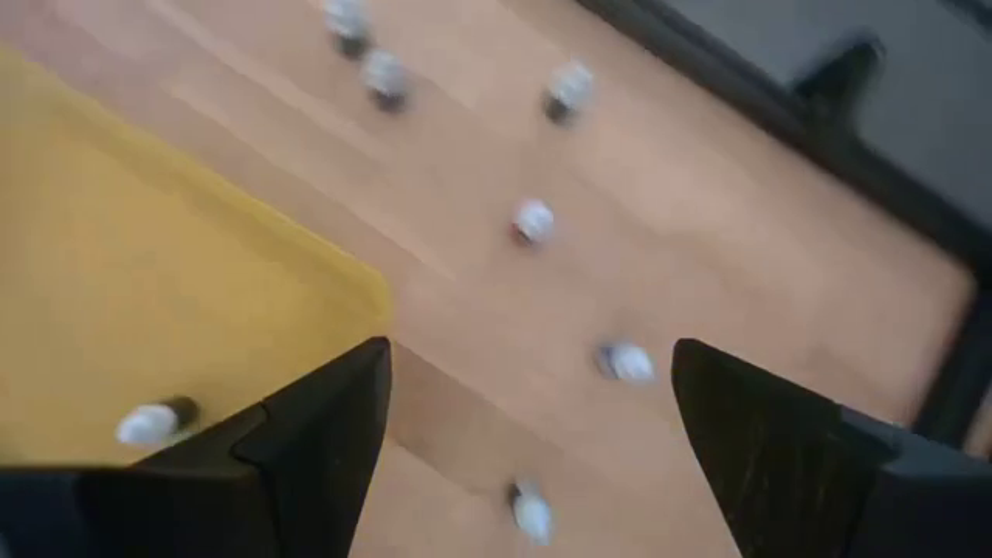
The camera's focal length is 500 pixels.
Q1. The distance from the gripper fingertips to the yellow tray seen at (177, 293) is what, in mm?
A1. Approximately 249 millimeters.

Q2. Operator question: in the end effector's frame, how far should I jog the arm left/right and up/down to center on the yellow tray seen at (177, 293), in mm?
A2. 186 millimeters to the left / 48 millimeters down.

